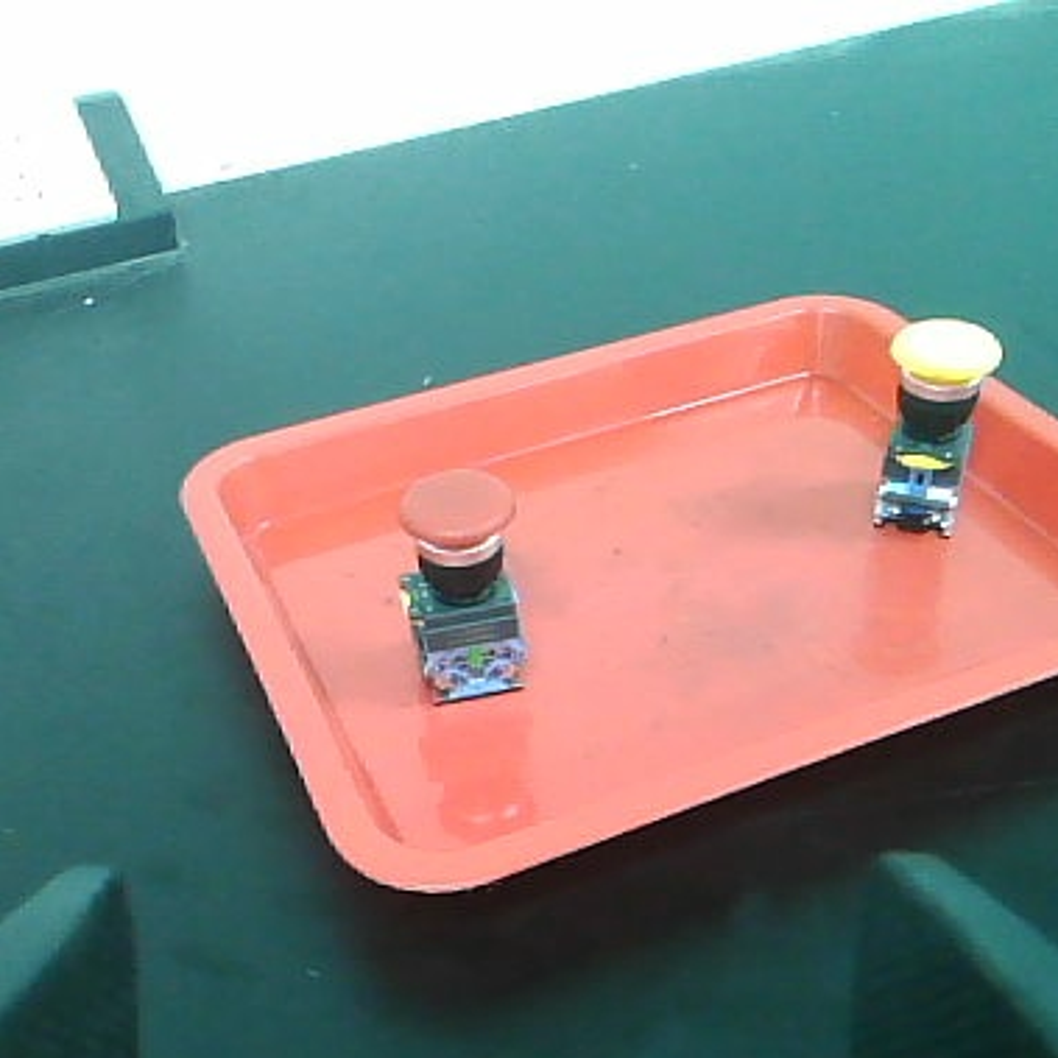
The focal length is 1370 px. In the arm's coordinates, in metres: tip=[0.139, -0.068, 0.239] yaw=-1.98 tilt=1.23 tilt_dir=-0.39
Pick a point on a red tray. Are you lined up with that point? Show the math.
Red tray: at (729, 629)
Spot straight below the gripper: below the picture
Offset right in the picture ≈ 0.079 m
Offset up in the picture ≈ 0.307 m
Picture right, in the arm's axes = (cos(yaw), sin(yaw)) = (cos(-1.98), sin(-1.98)) = (-0.398, -0.917)
Picture up, in the arm's axes = (-sin(yaw), cos(yaw)) = (0.917, -0.398)
Move = offset right * picture right + offset up * picture up = 0.079 * (-0.398, -0.917) + 0.307 * (0.917, -0.398) = (0.250, -0.195) m
Goal = tip + move = (0.139, -0.068) + (0.250, -0.195) = (0.389, -0.263) m
Length of the move = sqrt(0.250^2 + (-0.195)^2) = 0.317 m
Lined up (within 0.02 m)? 0.317 >= 0.02, so no
